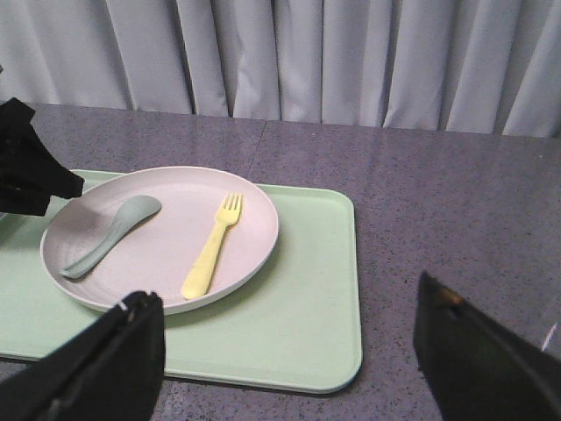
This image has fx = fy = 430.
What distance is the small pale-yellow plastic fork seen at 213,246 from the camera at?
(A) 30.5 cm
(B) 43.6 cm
B
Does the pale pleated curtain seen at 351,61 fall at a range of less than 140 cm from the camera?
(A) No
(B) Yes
B
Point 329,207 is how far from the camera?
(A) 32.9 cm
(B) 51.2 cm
B
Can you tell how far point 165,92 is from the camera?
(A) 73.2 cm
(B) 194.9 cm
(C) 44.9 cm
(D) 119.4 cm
A
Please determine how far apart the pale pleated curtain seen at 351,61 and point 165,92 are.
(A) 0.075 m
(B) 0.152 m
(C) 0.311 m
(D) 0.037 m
C
